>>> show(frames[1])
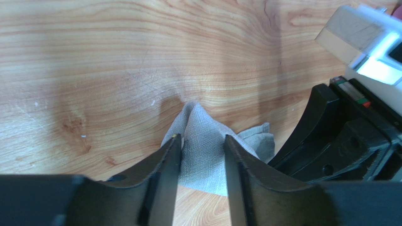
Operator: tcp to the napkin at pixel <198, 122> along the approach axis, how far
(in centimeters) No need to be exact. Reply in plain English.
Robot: Along the gripper's pointing direction, the napkin at pixel <198, 122> lies ahead of the fingertips by 1cm.
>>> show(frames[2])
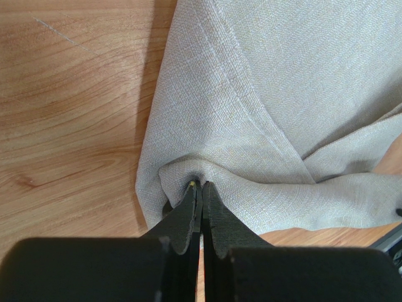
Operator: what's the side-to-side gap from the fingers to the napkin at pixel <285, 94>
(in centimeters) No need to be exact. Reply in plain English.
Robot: Lining my fingers up with the napkin at pixel <285, 94> takes a sideways move of 5cm right.
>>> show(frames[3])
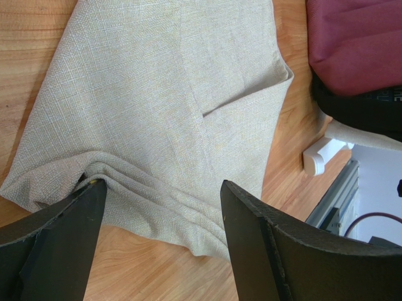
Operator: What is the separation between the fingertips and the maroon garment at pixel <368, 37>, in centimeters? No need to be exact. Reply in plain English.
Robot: The maroon garment at pixel <368, 37> sits 37cm from the gripper's fingertips.
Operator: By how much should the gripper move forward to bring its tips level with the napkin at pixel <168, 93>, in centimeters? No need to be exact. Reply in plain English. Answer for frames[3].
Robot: Only counting the approach direction, the napkin at pixel <168, 93> is forward of the fingertip plane by 7cm.
